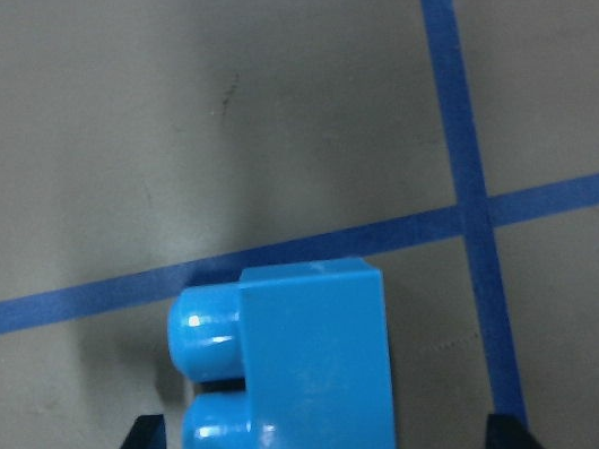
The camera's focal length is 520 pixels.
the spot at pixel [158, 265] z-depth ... 16.3 cm.
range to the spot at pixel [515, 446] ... 12.7 cm.
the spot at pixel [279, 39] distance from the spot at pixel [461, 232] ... 8.3 cm.
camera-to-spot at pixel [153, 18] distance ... 16.0 cm.
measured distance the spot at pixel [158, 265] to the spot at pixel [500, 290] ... 10.9 cm.
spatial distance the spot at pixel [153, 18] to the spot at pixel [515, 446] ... 15.5 cm.
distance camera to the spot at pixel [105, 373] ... 16.3 cm.
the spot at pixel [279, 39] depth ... 16.3 cm.
